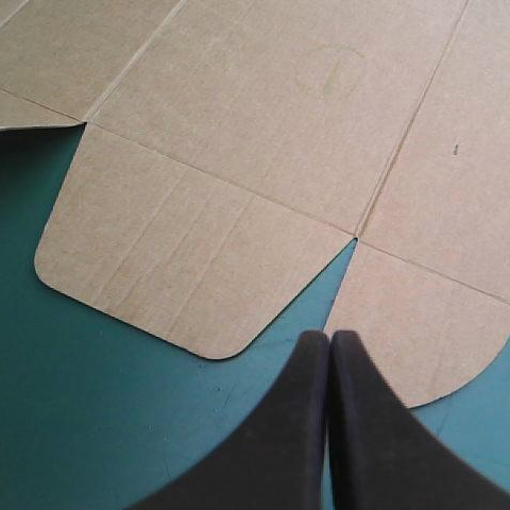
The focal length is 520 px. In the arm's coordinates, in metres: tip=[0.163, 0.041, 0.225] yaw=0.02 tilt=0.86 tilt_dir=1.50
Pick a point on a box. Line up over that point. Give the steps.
Box: pixel (304, 128)
Spot straight below the gripper: (291, 434)
Offset right in the picture ≈ -0.001 m
Offset up in the picture ≈ 0.166 m
Picture right, in the arm's axes = (cos(yaw), sin(yaw)) = (cos(0.02), sin(0.02)) = (1.000, 0.020)
Picture up, in the arm's axes = (-sin(yaw), cos(yaw)) = (-0.020, 1.000)
Move = offset right × picture right + offset up × picture up = -0.001 × (1.000, 0.020) + 0.166 × (-0.020, 1.000) = (-0.004, 0.166) m
Target = tip + move = (0.163, 0.041) + (-0.004, 0.166) = (0.159, 0.207) m
Distance to move = √((-0.004)² + 0.166²) = 0.166 m
Lined up to begin with (within 0.02 m)? 0.166 ≥ 0.02, so no
